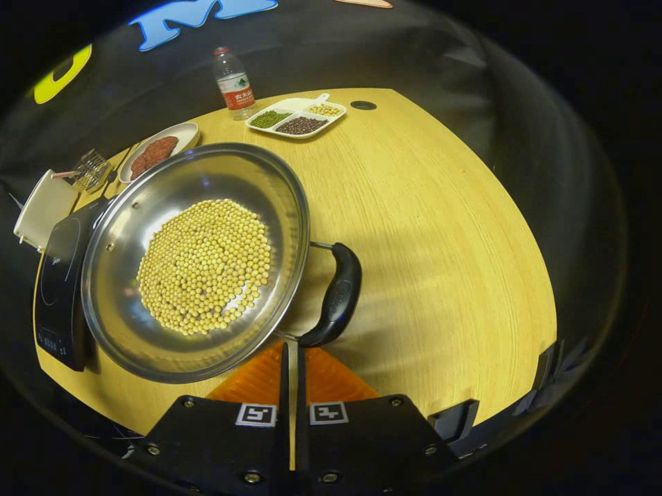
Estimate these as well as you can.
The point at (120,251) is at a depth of 18.4 cm.
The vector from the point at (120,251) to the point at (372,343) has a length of 31.4 cm.
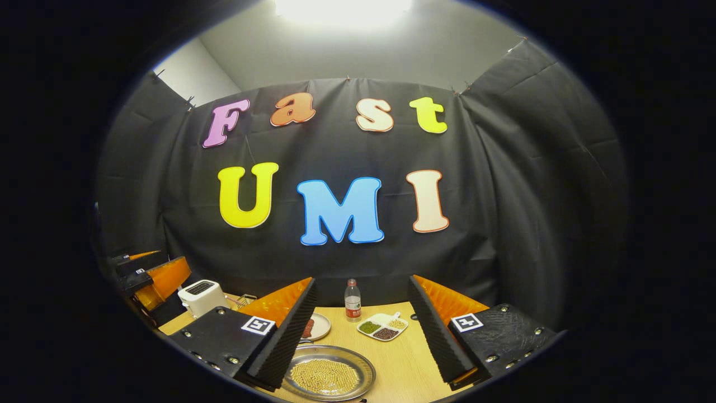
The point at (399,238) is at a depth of 72.8 cm.
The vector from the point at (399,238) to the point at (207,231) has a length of 89.9 cm.
